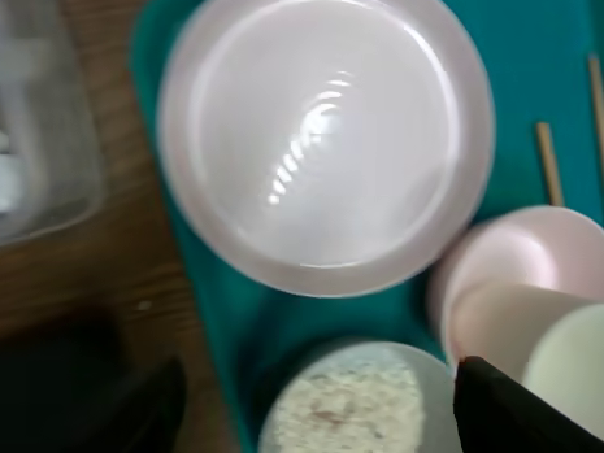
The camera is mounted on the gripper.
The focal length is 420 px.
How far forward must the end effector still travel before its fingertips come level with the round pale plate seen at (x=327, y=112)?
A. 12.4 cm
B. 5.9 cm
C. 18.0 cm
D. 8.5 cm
C.
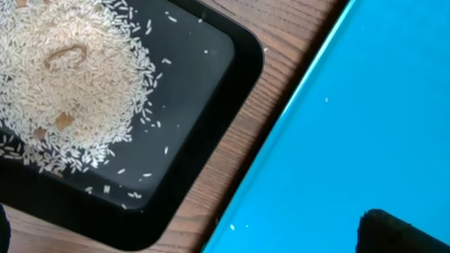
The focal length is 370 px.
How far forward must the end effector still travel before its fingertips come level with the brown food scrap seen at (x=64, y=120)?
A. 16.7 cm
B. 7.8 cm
A.
